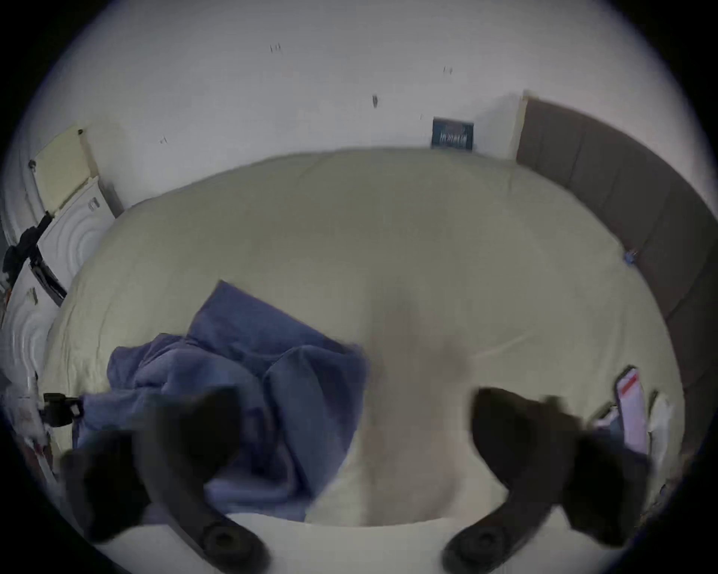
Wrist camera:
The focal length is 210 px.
Depth to the surface at (x=192, y=208), please.
=> About 42.9 cm
Depth to the surface at (x=435, y=247), please.
=> About 23.2 cm
Depth to the surface at (x=334, y=277), please.
=> About 21.6 cm
Depth to the surface at (x=393, y=454), please.
=> About 11.5 cm
